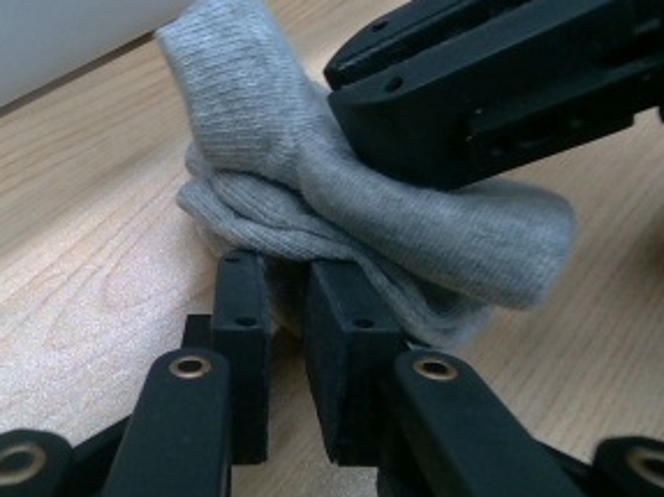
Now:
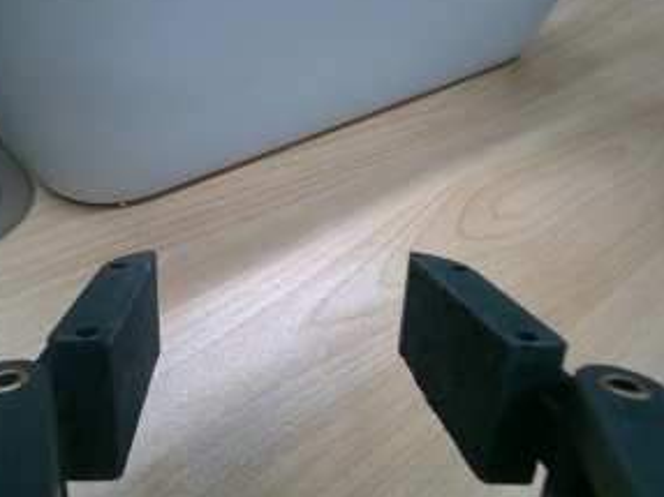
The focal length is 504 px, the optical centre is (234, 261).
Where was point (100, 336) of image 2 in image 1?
on the gripper
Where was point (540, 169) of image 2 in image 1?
hidden
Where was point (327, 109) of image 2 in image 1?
[2, 71]
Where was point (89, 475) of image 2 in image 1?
on the gripper
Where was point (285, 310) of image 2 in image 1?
out of view
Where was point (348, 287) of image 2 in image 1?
out of view
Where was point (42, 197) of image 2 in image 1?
out of view
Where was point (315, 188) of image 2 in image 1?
out of view
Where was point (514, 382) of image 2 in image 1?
on the gripper
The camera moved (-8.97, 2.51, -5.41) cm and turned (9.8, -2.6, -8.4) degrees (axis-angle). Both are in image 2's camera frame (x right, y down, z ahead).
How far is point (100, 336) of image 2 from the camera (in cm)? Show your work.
Match in image 1: it moves with the camera, so can't triangulate
Depth ≈ 7.0 cm
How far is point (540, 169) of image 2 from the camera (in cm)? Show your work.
Match in image 1: hidden, so can't triangulate
Depth ≈ 22.0 cm
